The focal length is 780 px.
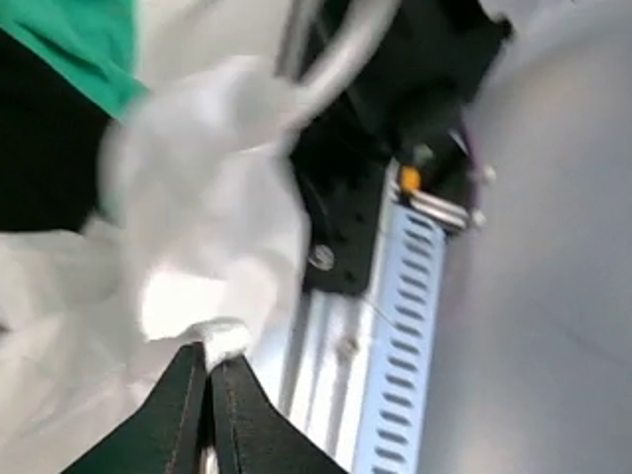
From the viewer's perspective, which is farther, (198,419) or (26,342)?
(26,342)

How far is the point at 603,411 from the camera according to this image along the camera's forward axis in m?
0.51

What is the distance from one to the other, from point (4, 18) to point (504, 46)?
0.842ft

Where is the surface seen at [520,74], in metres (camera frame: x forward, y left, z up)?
(0.599, -0.148, 0.119)

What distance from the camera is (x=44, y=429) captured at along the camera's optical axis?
0.37 meters

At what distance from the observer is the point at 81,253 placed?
0.40m

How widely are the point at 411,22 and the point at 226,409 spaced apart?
1.029 feet

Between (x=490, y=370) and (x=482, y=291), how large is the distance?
2.03 inches

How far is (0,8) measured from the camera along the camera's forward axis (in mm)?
400

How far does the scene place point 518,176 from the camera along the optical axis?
22.04 inches

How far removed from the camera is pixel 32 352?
383mm

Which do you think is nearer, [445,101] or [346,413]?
[445,101]

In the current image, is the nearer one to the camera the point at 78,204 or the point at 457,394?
the point at 78,204

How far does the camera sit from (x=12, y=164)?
39.2 cm

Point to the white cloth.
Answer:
[194, 200]

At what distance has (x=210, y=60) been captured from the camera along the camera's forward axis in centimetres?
49.9

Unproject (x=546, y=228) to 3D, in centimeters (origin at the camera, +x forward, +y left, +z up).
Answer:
(55.2, -15.5, 0.5)

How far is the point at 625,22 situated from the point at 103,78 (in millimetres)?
446
